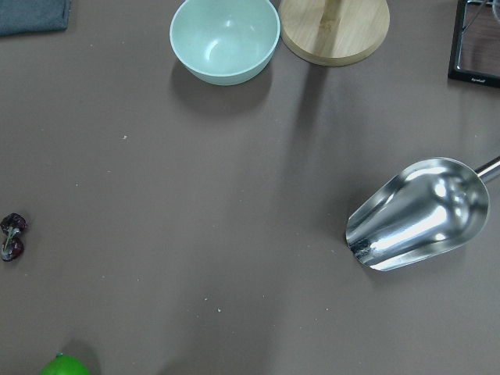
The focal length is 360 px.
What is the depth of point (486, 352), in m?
0.372
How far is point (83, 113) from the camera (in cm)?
48.3
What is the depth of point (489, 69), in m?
0.454
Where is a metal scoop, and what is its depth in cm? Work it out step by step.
Position in the image: (418, 214)
Edge pixels: (345, 237), (486, 188)
Size in the image = sqrt((486 - 345)^2 + (237 - 188)^2) = 149 px
Real size ≈ 15.1 cm
Depth = focal length * real size / size in the image = 360 * 15.1 / 149 = 36.5 cm
